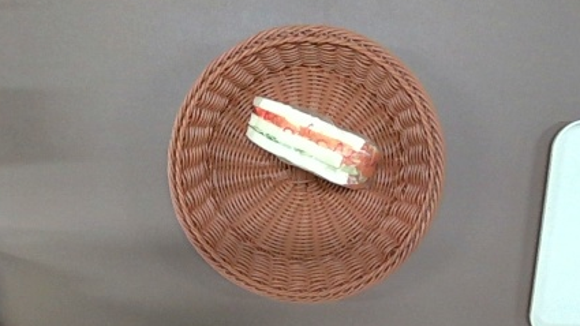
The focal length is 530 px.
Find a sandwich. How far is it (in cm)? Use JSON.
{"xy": [306, 142], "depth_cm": 51.4}
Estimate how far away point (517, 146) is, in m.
0.60
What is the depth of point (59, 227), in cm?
63.6
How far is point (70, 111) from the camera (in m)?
0.60
